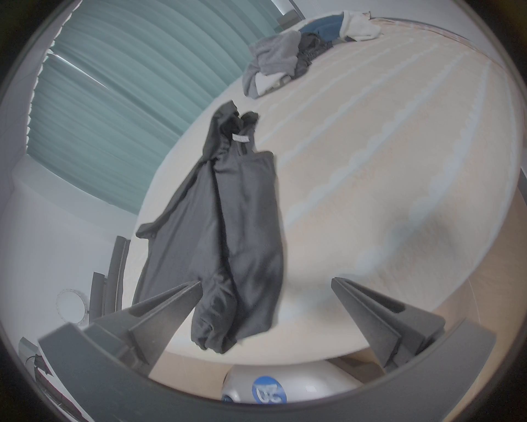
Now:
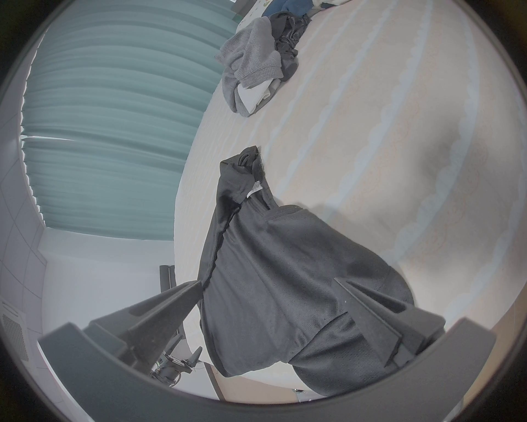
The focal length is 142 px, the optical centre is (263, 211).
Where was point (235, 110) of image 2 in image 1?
[246, 94]
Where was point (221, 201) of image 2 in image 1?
[211, 142]
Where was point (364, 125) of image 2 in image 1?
[337, 103]
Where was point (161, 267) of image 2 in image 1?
[118, 238]
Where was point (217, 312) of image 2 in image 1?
[163, 264]
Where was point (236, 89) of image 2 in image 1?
[254, 76]
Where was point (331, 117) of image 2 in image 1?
[316, 99]
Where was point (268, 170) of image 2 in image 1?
[258, 129]
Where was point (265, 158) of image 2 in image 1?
[258, 123]
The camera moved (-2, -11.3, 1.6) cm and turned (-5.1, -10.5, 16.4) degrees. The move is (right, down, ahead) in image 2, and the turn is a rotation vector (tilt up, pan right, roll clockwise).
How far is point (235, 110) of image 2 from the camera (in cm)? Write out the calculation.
Same point in image 1: (246, 94)
Lens distortion: too large to triangulate
Depth ≈ 35.6 cm
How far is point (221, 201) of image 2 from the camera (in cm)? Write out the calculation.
Same point in image 1: (211, 142)
Lens distortion: too large to triangulate
Depth ≈ 24.3 cm
